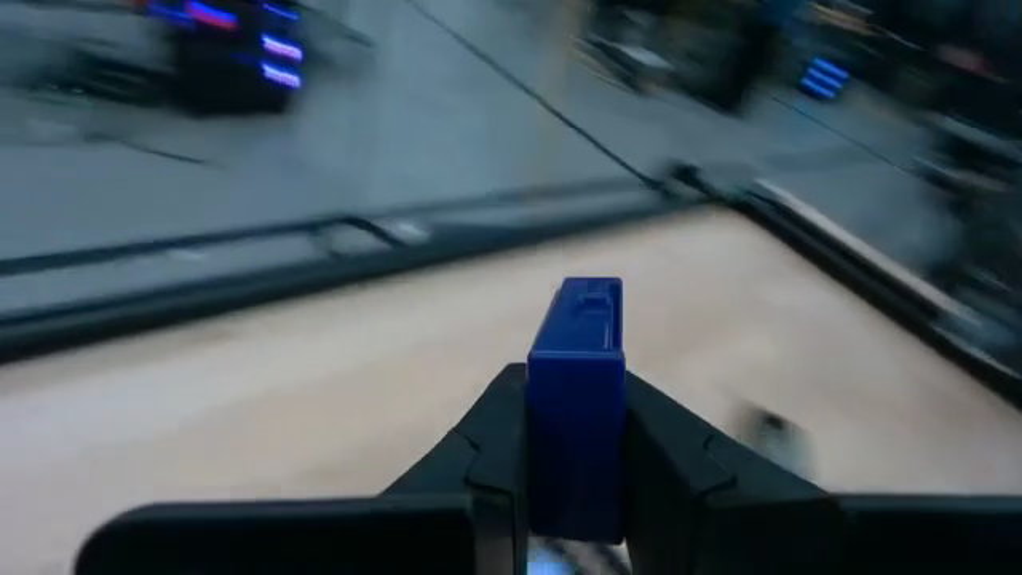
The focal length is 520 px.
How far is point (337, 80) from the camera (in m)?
2.741
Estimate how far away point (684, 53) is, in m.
4.328
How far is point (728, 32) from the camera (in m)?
4.024
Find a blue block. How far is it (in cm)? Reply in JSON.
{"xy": [577, 356], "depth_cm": 8.5}
